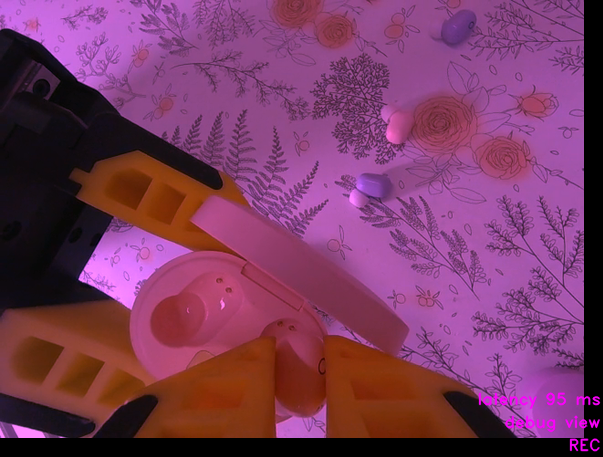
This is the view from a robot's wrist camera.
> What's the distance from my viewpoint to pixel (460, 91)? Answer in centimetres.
From where the picture was taken, pixel (460, 91) is about 22.9 cm away.
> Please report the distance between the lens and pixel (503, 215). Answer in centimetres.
From where the picture was taken, pixel (503, 215) is about 20.9 cm away.
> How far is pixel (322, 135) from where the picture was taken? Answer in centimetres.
The camera is separated from pixel (322, 135) by 24.9 cm.
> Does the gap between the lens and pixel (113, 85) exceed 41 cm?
no
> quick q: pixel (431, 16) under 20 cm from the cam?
no
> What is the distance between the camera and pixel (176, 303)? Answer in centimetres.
The range from the camera to pixel (176, 303) is 9.8 cm.
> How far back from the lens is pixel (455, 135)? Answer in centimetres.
The camera is separated from pixel (455, 135) by 22.5 cm.
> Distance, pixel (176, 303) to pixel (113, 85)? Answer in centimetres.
The direct distance between pixel (176, 303) and pixel (113, 85) works out to 28.4 cm.
